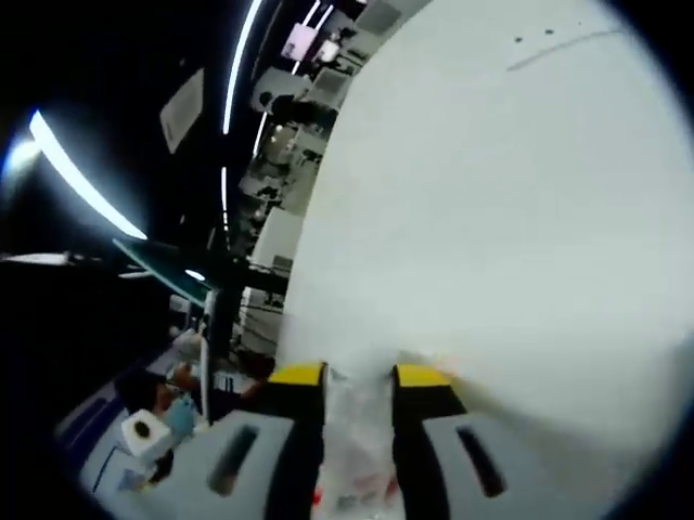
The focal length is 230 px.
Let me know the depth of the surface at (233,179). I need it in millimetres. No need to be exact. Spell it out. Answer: Four thousand seven hundred eight millimetres.
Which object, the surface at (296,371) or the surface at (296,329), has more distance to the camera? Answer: The surface at (296,329).
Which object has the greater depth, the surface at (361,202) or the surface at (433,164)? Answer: The surface at (361,202).
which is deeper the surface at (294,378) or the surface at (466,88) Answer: The surface at (466,88).
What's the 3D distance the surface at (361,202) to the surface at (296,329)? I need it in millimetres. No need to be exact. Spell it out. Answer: Two hundred seventeen millimetres.
